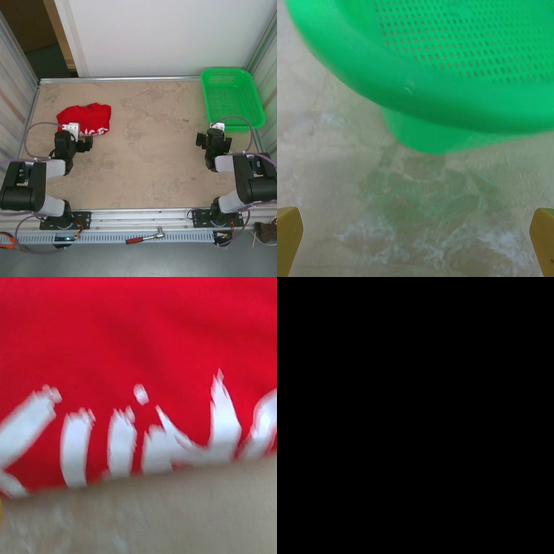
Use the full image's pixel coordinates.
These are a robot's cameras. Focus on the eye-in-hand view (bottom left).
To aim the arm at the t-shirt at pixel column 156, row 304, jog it 0.0 cm to the right and 3.9 cm up.
